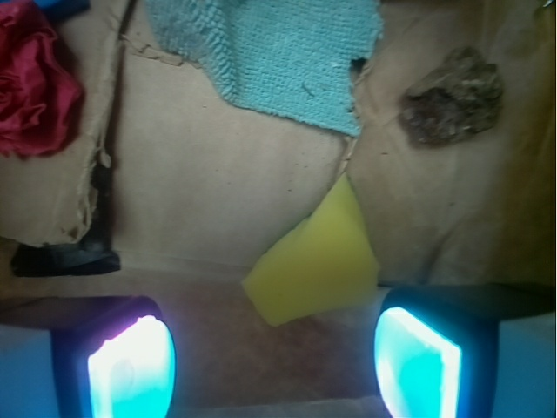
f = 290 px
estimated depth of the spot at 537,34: 9.7cm.
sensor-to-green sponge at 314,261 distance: 10.9cm.
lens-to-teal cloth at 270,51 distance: 11.8cm.
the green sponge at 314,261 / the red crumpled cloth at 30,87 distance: 12.1cm.
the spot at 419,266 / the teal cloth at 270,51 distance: 12.3cm.
